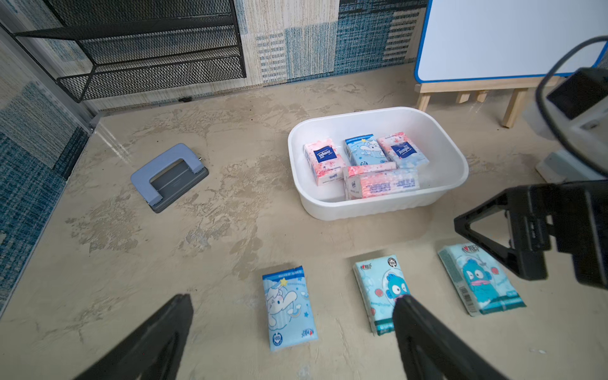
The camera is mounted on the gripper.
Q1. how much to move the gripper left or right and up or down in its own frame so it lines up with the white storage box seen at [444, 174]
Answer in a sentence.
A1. Aligning the claw with the white storage box seen at [444, 174] in the gripper's own frame takes 23.1 centimetres to the right and 4.8 centimetres down.

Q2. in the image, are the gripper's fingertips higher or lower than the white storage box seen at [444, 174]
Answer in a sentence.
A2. In the image, the gripper's fingertips appear lower than the white storage box seen at [444, 174].

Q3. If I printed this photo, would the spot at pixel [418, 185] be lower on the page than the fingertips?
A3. No.

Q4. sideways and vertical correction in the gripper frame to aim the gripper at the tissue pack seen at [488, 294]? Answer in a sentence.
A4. In the end effector's frame, pointing the fingers straight at the tissue pack seen at [488, 294] calls for a shift of 21.3 centimetres to the right and 11.8 centimetres down.

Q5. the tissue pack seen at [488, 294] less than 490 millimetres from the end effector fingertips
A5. yes

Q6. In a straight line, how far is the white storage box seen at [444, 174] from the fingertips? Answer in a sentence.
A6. The distance from the fingertips to the white storage box seen at [444, 174] is 33.3 centimetres.

